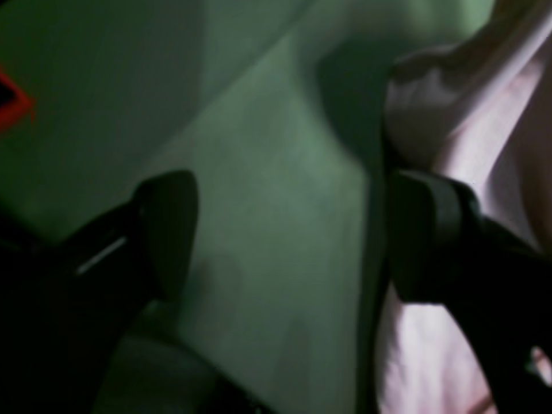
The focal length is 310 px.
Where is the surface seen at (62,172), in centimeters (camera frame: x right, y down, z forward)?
(-10.9, -1.8, 16.7)

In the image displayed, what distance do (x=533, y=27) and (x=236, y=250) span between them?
0.20m

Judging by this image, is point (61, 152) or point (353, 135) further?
point (353, 135)

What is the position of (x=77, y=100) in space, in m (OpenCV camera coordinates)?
(-0.104, -0.056, 0.171)

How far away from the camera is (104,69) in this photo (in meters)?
0.18

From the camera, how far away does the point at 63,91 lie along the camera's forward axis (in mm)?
170

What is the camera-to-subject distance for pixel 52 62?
17.0cm

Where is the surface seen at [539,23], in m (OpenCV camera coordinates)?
(0.135, -0.094, 0.151)

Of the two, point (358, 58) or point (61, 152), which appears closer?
point (61, 152)

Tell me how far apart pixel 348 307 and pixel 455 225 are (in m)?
0.14

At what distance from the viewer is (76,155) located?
16.9 centimetres

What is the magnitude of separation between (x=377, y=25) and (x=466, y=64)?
0.232 ft

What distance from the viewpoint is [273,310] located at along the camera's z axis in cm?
18.7

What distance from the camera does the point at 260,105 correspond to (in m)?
0.20

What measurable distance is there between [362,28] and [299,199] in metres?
0.13

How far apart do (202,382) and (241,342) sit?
0.093 feet

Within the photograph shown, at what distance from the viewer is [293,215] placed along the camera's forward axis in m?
0.20

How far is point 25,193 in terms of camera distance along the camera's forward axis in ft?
0.53

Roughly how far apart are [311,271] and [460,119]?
0.433ft

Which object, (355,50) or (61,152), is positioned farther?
(355,50)

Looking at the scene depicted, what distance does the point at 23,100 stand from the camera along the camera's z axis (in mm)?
164
